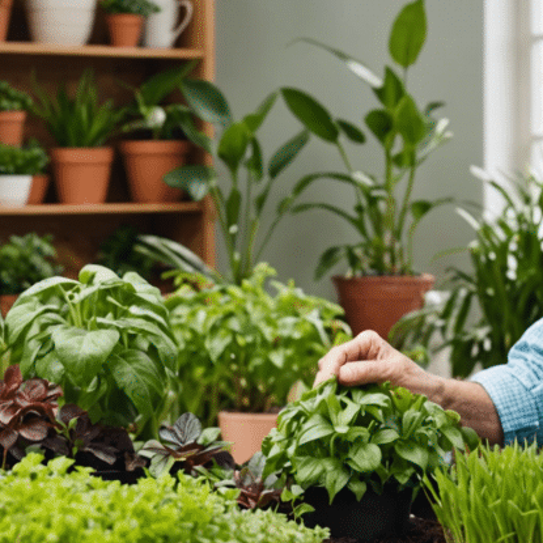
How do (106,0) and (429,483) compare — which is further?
(106,0)

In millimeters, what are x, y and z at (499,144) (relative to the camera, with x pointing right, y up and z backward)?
(981, 547, -5339)

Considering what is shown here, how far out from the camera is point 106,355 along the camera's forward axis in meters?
1.60

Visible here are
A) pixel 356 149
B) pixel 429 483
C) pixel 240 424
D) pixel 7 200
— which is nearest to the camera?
pixel 429 483

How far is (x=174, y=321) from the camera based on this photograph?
8.84 feet

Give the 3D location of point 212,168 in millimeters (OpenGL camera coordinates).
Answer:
(-220, 387, -4668)

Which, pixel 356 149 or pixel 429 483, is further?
pixel 356 149

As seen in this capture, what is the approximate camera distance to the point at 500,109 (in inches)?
210

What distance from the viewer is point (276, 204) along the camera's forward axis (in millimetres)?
5147

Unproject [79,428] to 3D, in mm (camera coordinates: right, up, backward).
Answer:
(-245, -200, -1593)

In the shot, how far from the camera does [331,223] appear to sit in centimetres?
525

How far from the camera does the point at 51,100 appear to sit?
4834 millimetres

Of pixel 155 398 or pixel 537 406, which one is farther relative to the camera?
pixel 537 406

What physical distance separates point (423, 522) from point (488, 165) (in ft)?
12.7

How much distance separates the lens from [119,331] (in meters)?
1.68

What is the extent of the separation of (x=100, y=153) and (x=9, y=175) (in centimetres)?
37

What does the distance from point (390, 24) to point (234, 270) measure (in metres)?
1.41

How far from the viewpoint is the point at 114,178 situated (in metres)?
5.03

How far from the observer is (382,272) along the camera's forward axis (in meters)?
4.84

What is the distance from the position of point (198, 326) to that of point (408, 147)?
7.29 ft

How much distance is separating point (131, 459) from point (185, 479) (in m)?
0.33

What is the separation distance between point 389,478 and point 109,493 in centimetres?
40

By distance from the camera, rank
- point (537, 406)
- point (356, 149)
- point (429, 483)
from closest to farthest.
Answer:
point (429, 483), point (537, 406), point (356, 149)
